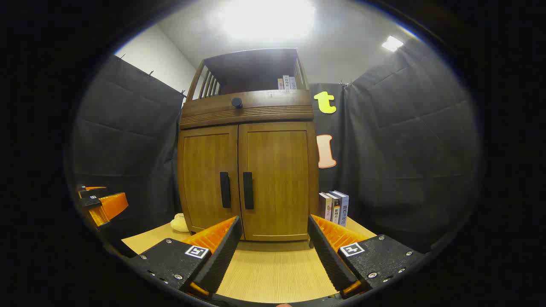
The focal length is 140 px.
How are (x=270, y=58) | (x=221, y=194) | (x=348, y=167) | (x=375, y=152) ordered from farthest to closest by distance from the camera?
(x=348, y=167)
(x=375, y=152)
(x=270, y=58)
(x=221, y=194)

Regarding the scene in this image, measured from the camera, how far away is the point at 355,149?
0.945m

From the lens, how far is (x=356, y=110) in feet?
3.079

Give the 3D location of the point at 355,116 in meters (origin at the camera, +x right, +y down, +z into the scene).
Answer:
(0.678, -0.380, 0.965)

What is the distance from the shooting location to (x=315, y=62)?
129.8cm

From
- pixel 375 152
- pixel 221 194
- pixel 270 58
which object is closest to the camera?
pixel 221 194

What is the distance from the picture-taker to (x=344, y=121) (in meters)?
1.121

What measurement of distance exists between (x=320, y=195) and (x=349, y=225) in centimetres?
28.6

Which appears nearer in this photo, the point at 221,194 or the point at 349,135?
the point at 221,194

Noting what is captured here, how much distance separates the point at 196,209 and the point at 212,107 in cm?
47.3

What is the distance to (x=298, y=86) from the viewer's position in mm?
641

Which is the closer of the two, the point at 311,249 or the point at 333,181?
the point at 311,249

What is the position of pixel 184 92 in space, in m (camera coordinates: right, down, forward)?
(-0.954, -0.775, 1.091)

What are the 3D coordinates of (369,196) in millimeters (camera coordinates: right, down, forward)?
(634, 299, 719)

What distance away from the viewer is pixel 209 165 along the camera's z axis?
46.5cm

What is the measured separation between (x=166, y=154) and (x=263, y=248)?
110.7cm

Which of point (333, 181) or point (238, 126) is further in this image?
point (333, 181)

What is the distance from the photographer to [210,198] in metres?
0.458

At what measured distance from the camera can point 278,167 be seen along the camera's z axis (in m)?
0.459

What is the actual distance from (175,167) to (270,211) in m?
1.042

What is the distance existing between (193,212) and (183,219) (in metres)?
0.195

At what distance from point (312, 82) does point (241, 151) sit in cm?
130.6

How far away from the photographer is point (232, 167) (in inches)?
18.21
